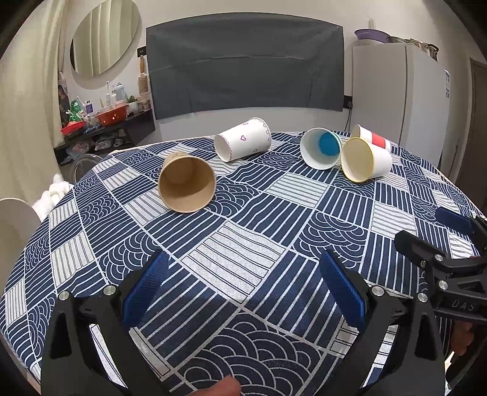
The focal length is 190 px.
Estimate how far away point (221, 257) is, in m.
0.168
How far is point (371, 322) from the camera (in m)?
0.045
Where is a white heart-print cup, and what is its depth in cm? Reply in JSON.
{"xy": [249, 138], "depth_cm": 32.0}
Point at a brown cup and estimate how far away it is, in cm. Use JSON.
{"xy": [186, 183], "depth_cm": 26.2}
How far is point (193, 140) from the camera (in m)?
0.464
